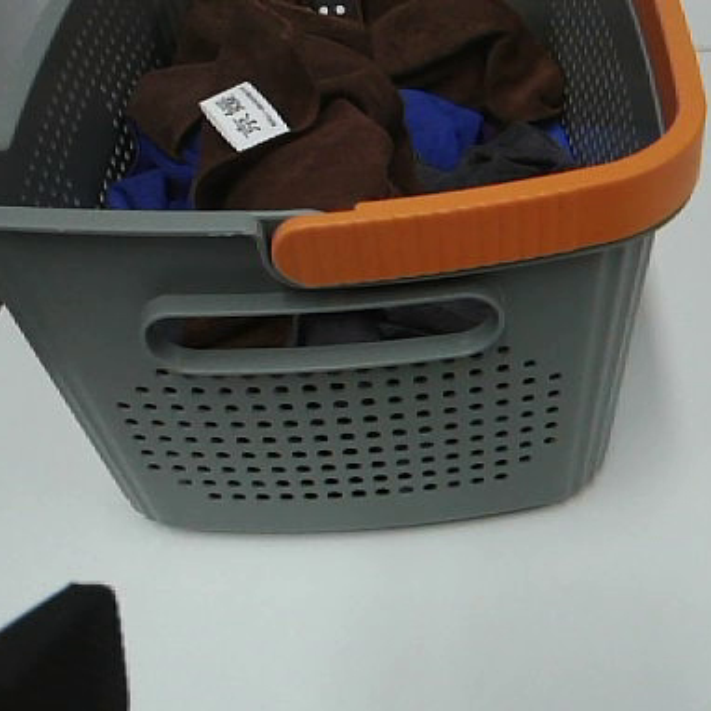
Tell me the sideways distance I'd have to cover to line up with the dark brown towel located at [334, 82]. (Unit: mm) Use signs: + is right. -50
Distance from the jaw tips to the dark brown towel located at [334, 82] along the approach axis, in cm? 36.2
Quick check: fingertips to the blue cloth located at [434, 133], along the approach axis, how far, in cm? 42.7
